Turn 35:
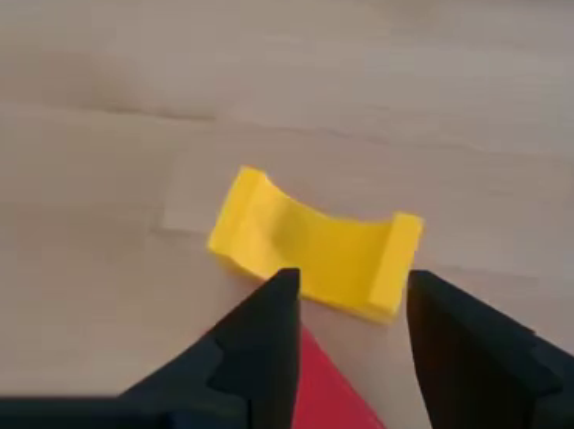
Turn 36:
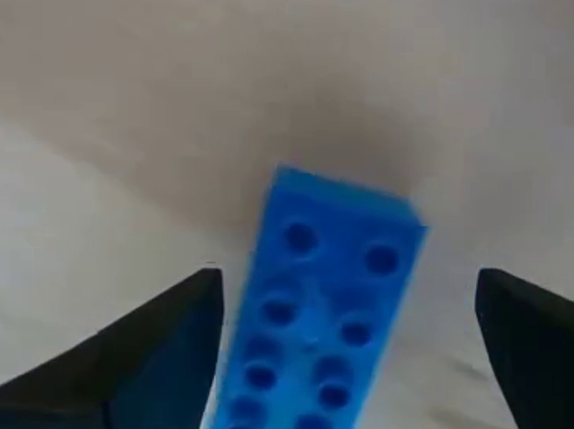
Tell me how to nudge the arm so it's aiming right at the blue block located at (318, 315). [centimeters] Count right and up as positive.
(-1.0, -0.2)
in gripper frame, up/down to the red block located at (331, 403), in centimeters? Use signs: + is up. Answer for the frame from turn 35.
-5.4
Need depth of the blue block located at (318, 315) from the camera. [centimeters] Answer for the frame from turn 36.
10.3
